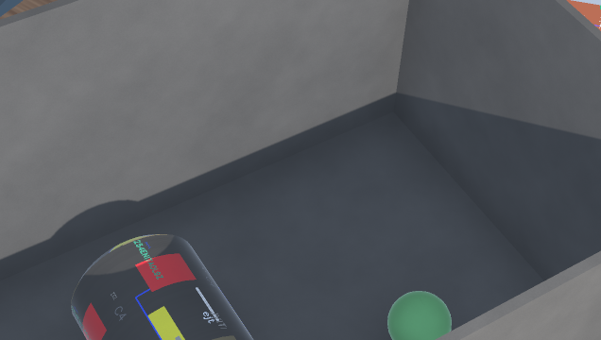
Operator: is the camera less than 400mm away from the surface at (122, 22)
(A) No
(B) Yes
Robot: A
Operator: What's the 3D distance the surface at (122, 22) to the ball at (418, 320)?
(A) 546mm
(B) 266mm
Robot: B
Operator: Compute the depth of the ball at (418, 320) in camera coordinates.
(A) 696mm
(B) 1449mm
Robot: A
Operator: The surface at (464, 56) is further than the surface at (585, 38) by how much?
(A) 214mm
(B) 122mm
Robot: B
